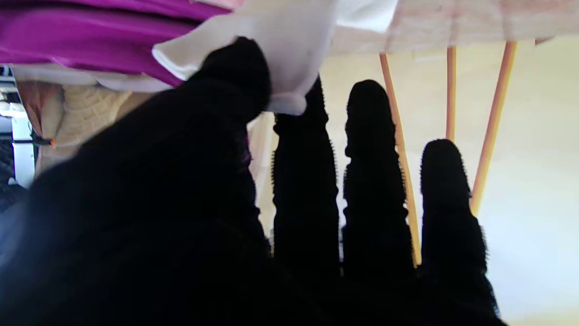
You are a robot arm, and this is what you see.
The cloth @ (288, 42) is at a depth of 3.9 inches.
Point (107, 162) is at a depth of 2.5 inches.
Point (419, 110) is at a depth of 15.5 inches.
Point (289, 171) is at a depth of 4.4 inches.
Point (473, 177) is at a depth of 14.4 inches.
